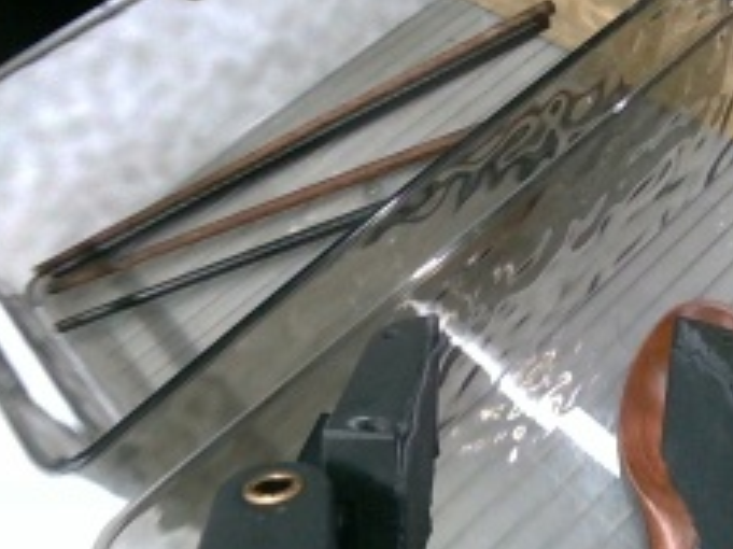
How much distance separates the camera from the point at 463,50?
12.3 inches
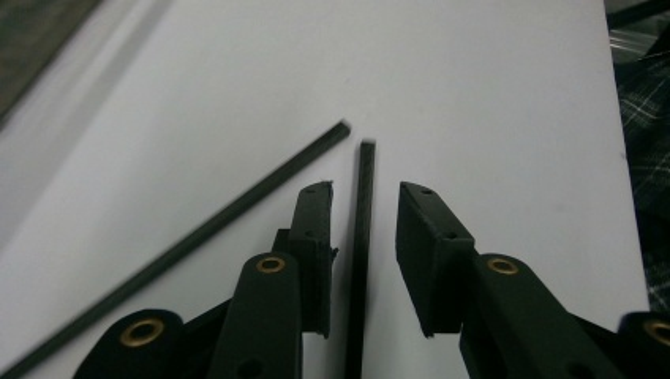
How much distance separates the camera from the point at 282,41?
6.6 inches
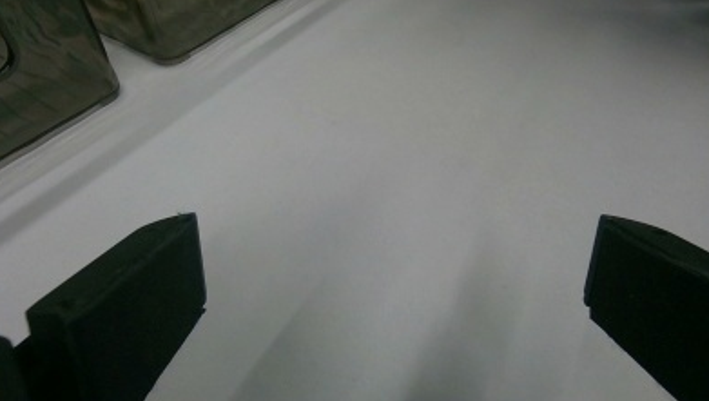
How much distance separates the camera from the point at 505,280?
5.6 inches
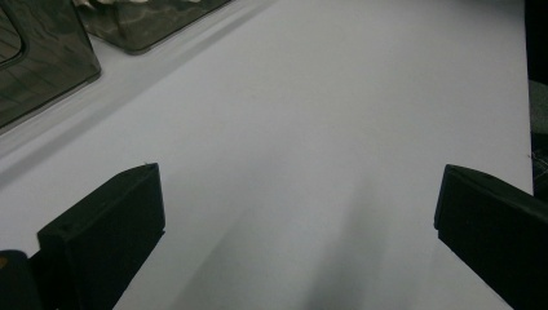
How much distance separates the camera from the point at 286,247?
5.0 inches
